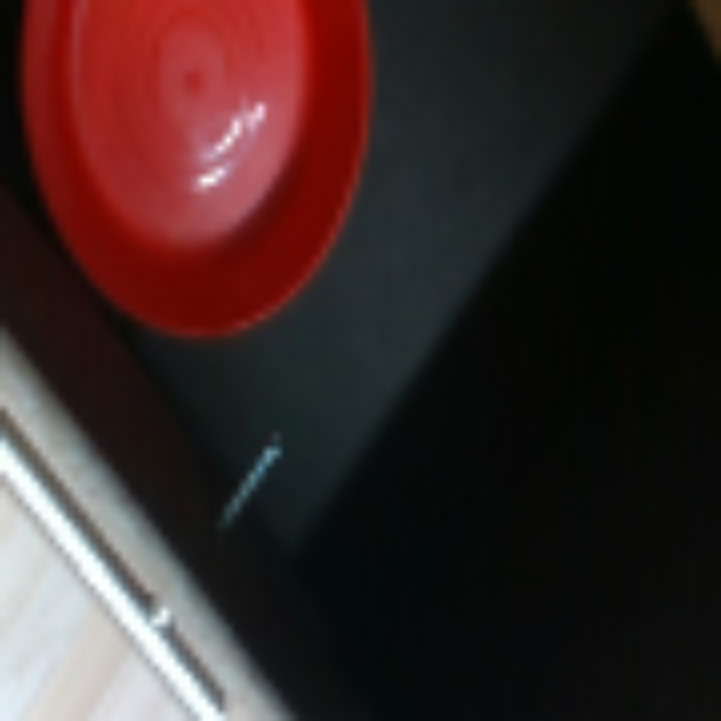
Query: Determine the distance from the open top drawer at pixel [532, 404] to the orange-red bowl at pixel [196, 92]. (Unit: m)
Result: Approximately 0.17 metres
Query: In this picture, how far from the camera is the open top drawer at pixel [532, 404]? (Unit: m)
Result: Approximately 0.42 metres
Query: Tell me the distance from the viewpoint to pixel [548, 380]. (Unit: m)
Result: Approximately 0.42 metres
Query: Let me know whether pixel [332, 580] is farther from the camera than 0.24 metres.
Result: Yes
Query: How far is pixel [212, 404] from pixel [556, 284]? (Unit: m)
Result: Approximately 0.15 metres
